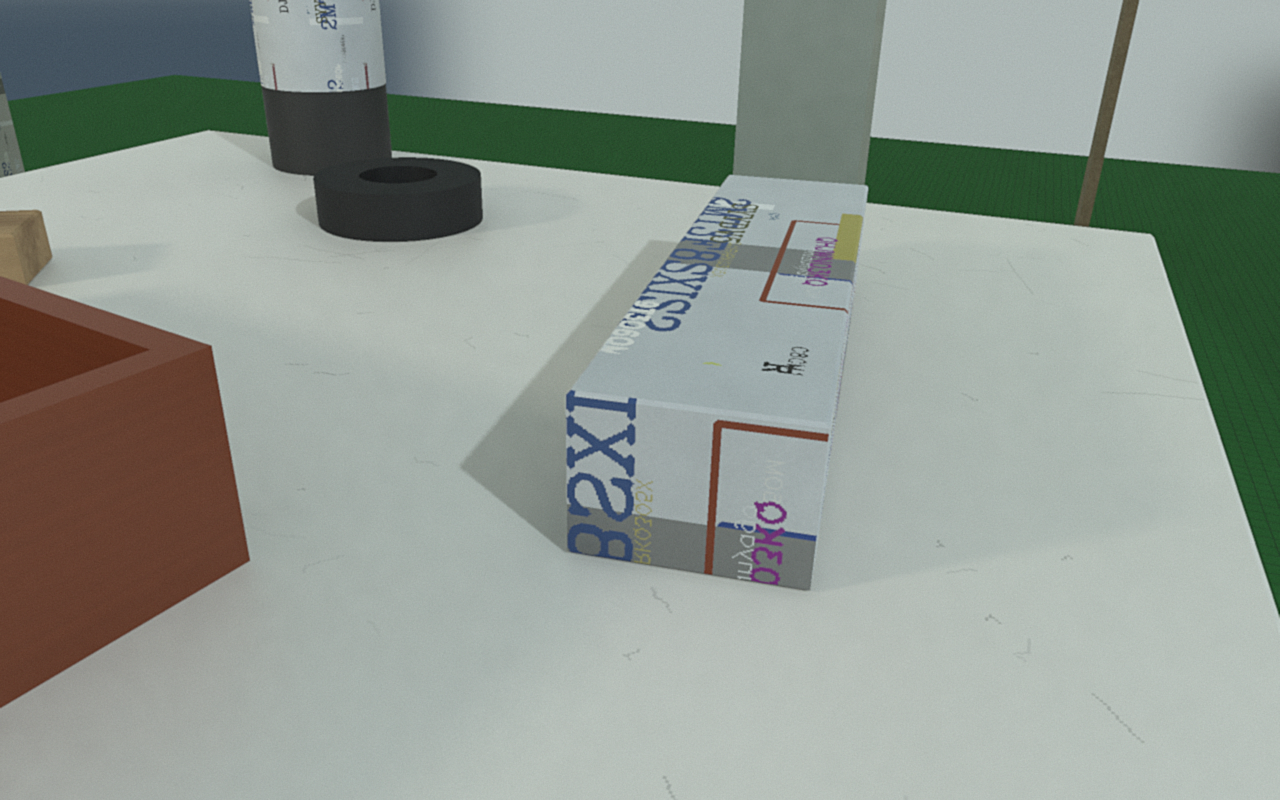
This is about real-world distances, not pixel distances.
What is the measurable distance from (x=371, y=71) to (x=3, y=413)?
0.37 metres

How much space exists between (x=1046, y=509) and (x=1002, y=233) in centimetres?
23.2

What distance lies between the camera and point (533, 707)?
0.16m

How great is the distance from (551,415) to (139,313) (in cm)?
15.2

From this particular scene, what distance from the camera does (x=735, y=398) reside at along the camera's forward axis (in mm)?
182

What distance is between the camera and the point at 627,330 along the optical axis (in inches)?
8.31

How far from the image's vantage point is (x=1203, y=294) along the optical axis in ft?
8.71

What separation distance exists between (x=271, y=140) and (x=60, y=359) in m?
0.33

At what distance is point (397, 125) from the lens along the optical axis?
4.58 m

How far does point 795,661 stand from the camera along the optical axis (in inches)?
6.73

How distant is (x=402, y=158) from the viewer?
0.44m

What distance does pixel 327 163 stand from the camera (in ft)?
1.59

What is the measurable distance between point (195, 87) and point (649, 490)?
608.3 cm

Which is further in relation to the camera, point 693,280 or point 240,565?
point 693,280

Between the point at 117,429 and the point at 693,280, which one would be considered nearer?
the point at 117,429

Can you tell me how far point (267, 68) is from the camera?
1.544 ft

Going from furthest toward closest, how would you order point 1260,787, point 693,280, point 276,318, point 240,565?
point 276,318 → point 693,280 → point 240,565 → point 1260,787

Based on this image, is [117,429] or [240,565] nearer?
[117,429]

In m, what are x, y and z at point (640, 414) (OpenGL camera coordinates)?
(0.000, -0.003, -0.181)

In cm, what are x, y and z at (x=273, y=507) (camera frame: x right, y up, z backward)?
(-7.9, -2.3, -21.2)

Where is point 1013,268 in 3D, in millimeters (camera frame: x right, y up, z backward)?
(143, 50, -376)

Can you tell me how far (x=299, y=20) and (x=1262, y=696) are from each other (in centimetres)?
45.0

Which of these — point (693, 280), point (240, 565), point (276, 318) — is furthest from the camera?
point (276, 318)
